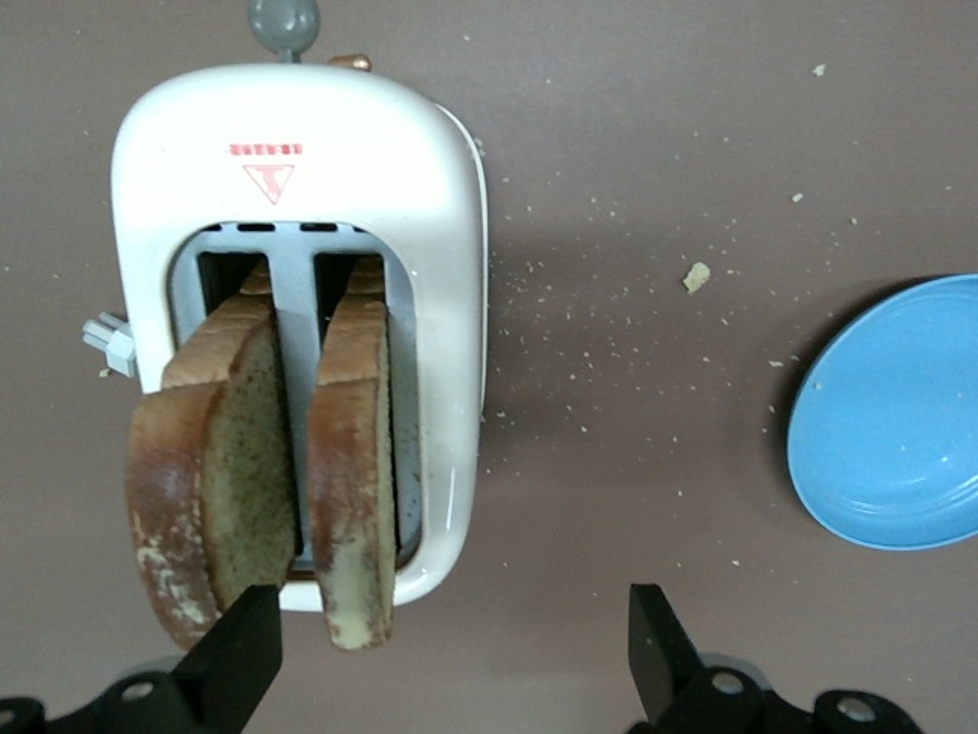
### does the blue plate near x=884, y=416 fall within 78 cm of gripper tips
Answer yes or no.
Yes

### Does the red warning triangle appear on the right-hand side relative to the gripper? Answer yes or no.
No

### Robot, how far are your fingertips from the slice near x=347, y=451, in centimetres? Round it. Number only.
5

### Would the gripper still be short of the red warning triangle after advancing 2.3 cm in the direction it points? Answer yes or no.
Yes

